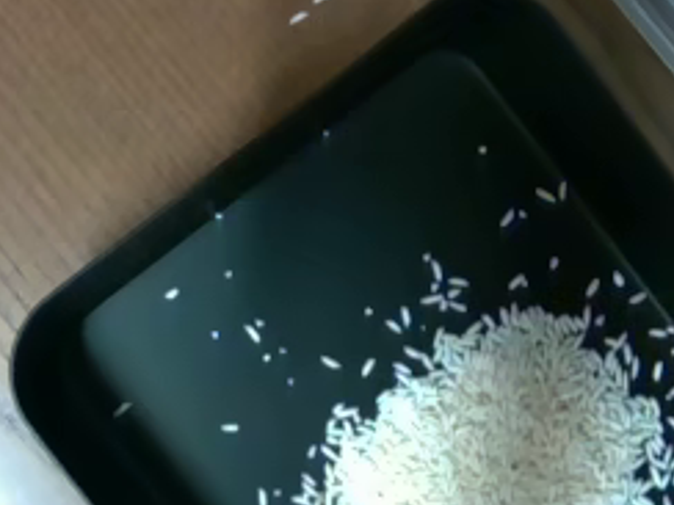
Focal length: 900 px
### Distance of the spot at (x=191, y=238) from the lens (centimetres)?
28.0 cm

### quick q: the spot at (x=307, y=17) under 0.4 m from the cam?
yes

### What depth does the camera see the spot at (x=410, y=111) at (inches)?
11.6 in

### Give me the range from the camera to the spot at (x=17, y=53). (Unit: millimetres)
274 mm

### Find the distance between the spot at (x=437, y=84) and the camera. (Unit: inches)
11.7 in

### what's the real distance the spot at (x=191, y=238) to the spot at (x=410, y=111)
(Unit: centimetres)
8.1 cm

